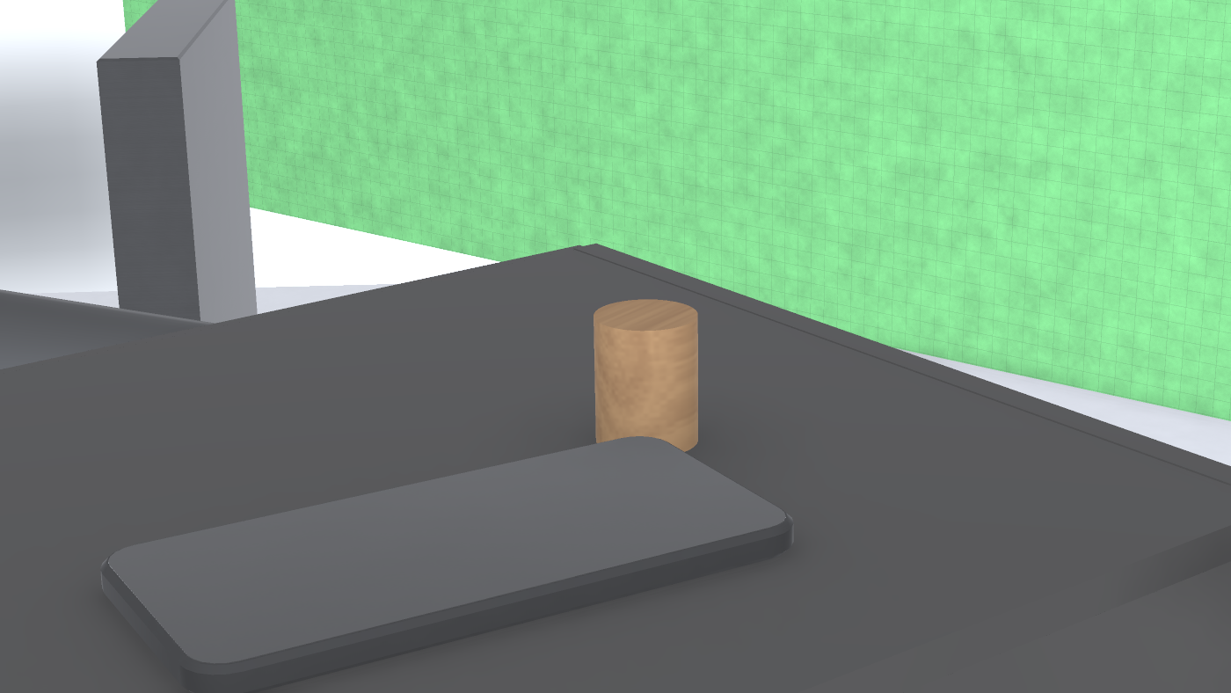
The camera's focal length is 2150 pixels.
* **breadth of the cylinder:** 1.1 inches
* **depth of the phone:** 20.0 inches
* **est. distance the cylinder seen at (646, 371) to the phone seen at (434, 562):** 4.0 inches
